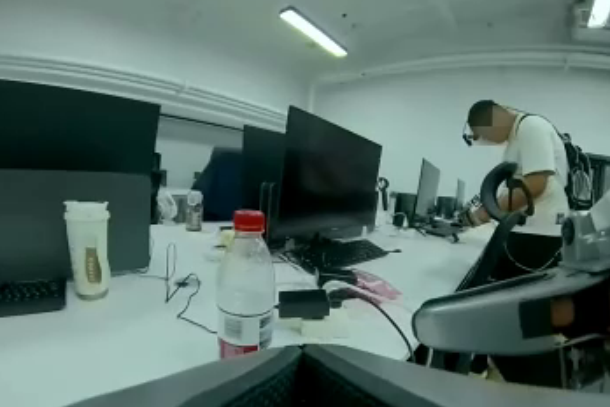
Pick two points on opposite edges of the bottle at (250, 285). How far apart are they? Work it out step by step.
Physical span ≈ 6.3 cm
Edge pixels: (216, 285), (276, 285)
Span in the image = 276 - 216 = 60 px
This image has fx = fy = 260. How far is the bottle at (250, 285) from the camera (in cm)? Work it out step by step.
Distance = focal length × physical span / span in the image = 260 × 6.3 / 60 = 27.3 cm
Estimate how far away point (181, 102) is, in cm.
294.8
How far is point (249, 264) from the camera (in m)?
0.265
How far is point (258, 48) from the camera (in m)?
3.548
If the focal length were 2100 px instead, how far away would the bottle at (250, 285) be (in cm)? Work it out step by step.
Distance = focal length × physical span / span in the image = 2100 × 6.3 / 60 = 220.5 cm
